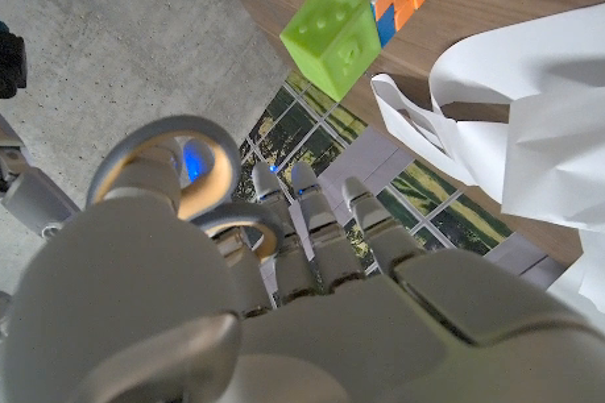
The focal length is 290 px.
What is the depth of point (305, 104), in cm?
90.8
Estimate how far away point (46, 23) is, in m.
0.632
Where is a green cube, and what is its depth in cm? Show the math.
Position in the image: (330, 36)
Opposite edges: (300, 8), (370, 65)
Apparent size = √((370 − 300)² + (65 − 8)²) = 90 px
True size ≈ 7.5 cm
Depth = focal length × true size ÷ apparent size = 290 × 7.5 ÷ 90 = 24.2 cm
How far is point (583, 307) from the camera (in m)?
0.440
